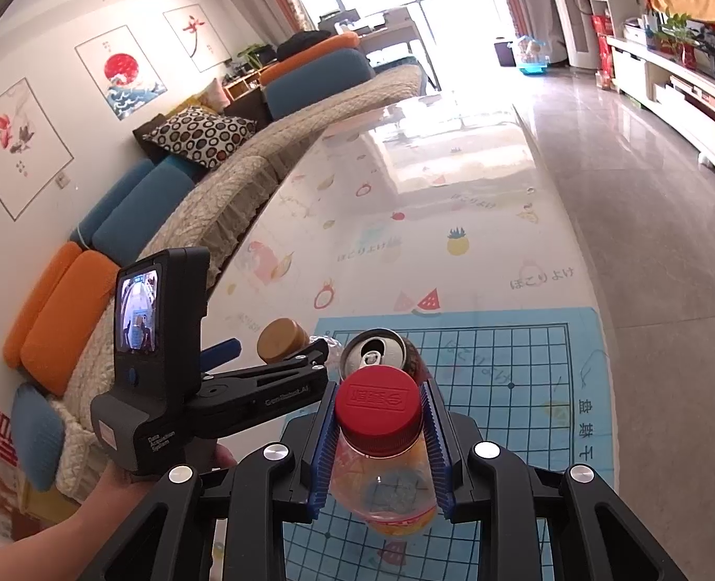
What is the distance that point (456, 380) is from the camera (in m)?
0.310

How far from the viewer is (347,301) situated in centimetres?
45.6

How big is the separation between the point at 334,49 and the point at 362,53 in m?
0.215

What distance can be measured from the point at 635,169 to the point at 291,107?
2114 millimetres

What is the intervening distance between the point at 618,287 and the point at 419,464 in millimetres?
935

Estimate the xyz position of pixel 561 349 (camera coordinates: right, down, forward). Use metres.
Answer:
(0.207, 0.057, 0.276)

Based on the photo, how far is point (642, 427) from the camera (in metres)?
0.460

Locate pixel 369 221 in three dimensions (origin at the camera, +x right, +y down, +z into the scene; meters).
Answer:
(0.021, -0.124, 0.568)

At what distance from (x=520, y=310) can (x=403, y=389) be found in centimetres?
28.0

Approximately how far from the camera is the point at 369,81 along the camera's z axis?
1.741 m

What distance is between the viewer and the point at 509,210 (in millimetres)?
440

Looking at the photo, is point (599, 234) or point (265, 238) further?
point (599, 234)

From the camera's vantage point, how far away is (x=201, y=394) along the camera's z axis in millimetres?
150

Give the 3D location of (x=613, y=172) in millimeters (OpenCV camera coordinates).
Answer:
(1081, -538, 993)

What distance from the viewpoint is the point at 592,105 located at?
1445 millimetres

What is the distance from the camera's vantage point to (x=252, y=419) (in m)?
0.156

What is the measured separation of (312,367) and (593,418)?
0.253 m

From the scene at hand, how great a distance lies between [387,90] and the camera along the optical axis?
1332mm

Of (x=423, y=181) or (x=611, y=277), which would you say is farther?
(x=611, y=277)

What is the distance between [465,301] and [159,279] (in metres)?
0.324

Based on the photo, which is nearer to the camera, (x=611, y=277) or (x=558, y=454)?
(x=558, y=454)

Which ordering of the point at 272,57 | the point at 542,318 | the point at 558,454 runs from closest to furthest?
the point at 558,454 → the point at 542,318 → the point at 272,57

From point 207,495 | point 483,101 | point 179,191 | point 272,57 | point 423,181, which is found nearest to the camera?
point 207,495
